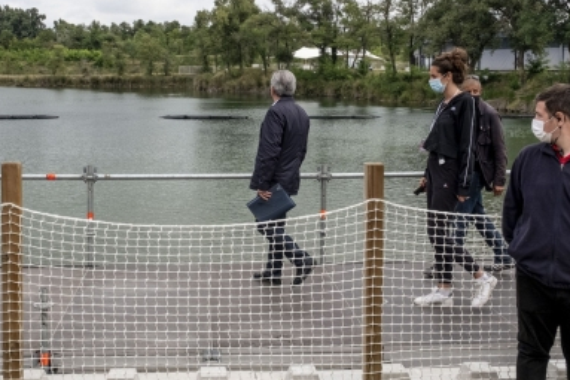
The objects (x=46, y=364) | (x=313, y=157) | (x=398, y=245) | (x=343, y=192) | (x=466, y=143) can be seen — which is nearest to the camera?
(x=46, y=364)

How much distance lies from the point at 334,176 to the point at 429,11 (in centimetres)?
5241

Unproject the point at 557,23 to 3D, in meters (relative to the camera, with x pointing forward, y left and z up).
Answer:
(48.33, -16.28, 10.01)

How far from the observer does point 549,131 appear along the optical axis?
3706 mm

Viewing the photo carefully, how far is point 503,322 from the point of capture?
210 inches

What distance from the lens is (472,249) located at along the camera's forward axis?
626 cm

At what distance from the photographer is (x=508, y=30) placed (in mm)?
51343

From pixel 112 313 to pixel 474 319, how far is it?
7.90 ft

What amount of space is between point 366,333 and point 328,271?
240 centimetres

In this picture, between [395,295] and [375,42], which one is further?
[375,42]

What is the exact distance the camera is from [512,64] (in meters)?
61.6

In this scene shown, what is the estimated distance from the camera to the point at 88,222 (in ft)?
16.0

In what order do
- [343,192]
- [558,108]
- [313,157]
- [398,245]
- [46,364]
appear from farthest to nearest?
1. [313,157]
2. [343,192]
3. [398,245]
4. [46,364]
5. [558,108]

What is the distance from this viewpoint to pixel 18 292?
3.96 m

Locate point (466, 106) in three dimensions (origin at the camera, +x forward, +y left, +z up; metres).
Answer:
(5.31, -1.20, 0.55)

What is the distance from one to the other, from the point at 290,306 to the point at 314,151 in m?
21.0

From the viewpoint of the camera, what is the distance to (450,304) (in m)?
5.52

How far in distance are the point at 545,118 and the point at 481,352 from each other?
69.4 inches

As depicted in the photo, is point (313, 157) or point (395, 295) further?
point (313, 157)

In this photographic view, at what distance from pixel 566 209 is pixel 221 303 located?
266 centimetres

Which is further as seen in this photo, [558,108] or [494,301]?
[494,301]

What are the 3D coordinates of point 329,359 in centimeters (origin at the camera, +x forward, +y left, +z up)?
(473, -26, -100)

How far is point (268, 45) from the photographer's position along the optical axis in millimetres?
72010
